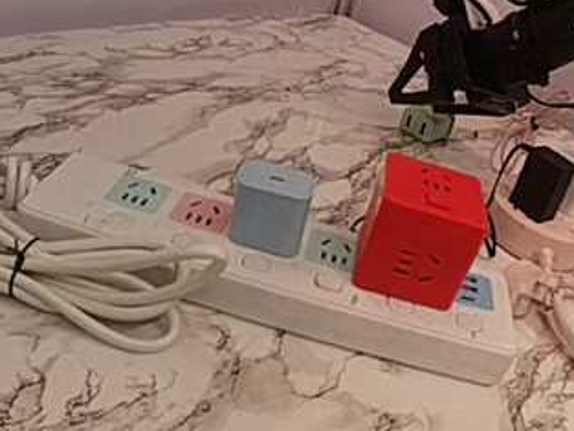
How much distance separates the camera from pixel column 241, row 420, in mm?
Depth: 287mm.
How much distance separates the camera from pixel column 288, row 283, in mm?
Depth: 336mm.
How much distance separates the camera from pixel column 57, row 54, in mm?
Depth: 618mm.
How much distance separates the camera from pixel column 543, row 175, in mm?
Depth: 451mm.
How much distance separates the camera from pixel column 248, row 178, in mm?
Depth: 337mm.
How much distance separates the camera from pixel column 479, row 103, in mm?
Depth: 514mm.
